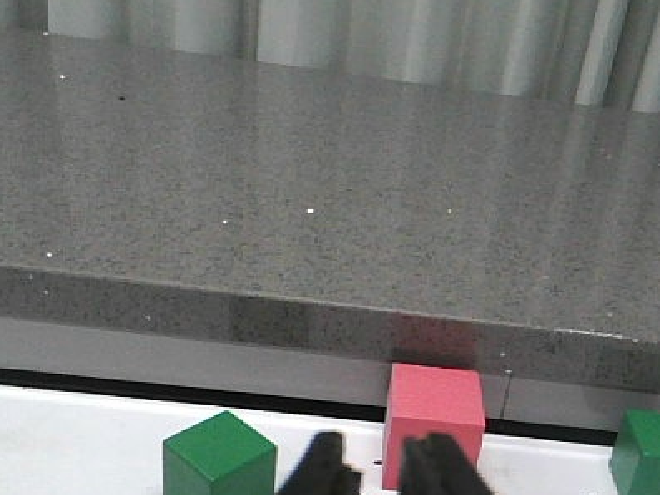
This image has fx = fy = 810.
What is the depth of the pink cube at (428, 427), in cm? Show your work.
Real size ≈ 6.1 cm
Endpoints: (384, 426), (482, 430)
Size in pixels = √((482 − 384)² + (430 − 426)²) = 98 px
Distance = focal length × real size ÷ size in pixels = 810 × 6.1 ÷ 98 = 50.4 cm
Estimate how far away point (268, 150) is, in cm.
79.7
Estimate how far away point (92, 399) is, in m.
0.57
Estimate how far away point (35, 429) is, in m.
0.54
